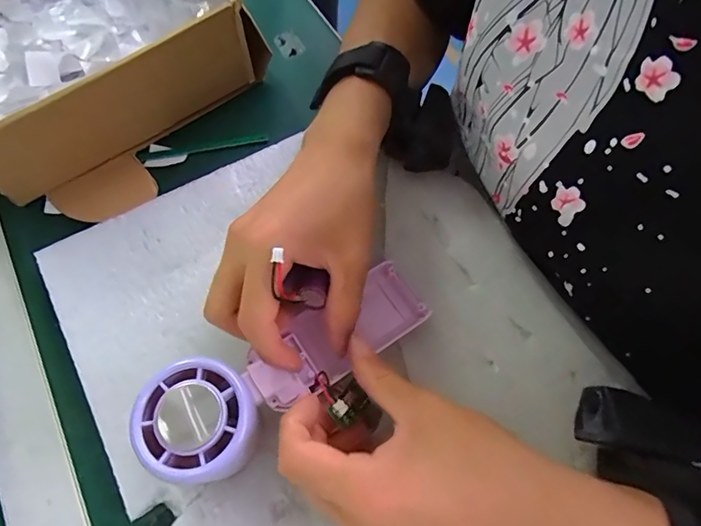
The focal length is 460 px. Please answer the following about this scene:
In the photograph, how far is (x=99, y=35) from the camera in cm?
34.7

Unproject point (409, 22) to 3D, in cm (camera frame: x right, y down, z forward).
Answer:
(4.2, -17.4, 33.0)

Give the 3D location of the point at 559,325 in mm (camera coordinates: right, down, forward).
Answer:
(124, 37, 279)

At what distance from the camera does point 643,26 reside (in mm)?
190

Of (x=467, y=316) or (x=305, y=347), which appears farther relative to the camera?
(x=467, y=316)

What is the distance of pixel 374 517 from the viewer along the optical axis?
18.5 centimetres

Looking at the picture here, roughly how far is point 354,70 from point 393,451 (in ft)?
0.714

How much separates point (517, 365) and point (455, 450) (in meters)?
0.092

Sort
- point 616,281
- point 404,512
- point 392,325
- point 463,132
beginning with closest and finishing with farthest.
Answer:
point 404,512 < point 616,281 < point 392,325 < point 463,132

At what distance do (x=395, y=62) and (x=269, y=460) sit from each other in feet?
0.836

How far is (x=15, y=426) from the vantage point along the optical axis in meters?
0.263

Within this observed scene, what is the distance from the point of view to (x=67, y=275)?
28.4cm

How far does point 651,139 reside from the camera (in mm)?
201

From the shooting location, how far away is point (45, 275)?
28.3 centimetres

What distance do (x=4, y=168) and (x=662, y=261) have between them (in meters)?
0.373

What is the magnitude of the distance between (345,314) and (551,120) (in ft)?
0.480

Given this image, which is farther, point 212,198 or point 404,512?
point 212,198

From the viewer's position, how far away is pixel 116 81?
0.921ft

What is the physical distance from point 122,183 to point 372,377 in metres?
0.248

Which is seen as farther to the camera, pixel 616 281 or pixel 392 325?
pixel 392 325

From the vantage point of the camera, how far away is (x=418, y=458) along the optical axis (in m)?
0.196

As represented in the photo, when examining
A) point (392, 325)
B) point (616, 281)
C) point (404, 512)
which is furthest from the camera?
point (392, 325)

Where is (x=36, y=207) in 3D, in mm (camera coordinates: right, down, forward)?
(-227, -40, 319)
